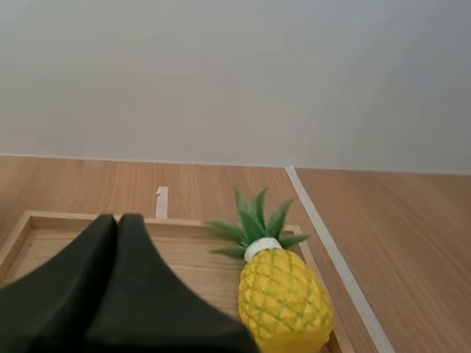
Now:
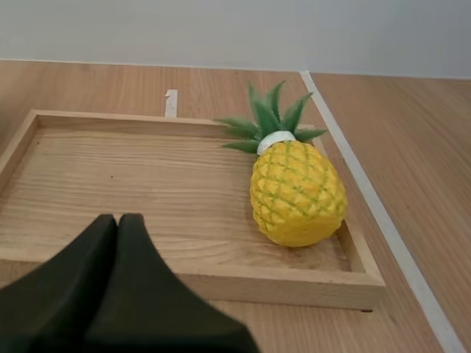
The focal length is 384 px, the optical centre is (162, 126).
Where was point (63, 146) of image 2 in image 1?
[55, 249]
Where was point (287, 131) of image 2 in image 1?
[272, 238]
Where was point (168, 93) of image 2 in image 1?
[159, 191]
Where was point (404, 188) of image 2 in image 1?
[392, 292]
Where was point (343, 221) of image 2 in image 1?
[332, 333]
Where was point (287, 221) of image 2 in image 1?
[274, 335]
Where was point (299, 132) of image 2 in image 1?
[284, 238]
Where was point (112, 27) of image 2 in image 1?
[106, 127]
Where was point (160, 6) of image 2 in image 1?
[152, 108]
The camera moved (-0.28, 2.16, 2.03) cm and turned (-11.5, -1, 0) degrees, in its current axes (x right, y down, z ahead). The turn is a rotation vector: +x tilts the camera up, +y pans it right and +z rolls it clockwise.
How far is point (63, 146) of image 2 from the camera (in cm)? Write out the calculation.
Same point in image 1: (55, 249)
Lens distortion: small
With the camera's turn undone = (55, 249) rotated by (11.5, 1, 0) degrees = (67, 168)
Disparity in y = 168 - 146 = 22 px
Pixels from centre = 168 - 126 = 42 px
Depth = (focal length * move down - pixels from centre * move ahead) / disparity = (384 * 2.16 - 42 * 2.03) / 22 = (829.44 - 85.26) / 22 = 744.18 / 22 = 33.8 cm
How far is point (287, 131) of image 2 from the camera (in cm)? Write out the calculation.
Same point in image 1: (272, 238)
Lens distortion: small
With the camera's turn undone = (272, 238) rotated by (11.5, 1, 0) degrees = (275, 158)
Disparity in y = 158 - 131 = 27 px
Pixels from centre = 158 - 126 = 32 px
Depth = (focal length * move down - pixels from centre * move ahead) / disparity = (384 * 2.16 - 32 * 2.03) / 27 = (829.44 - 64.96) / 27 = 764.48 / 27 = 28.3 cm
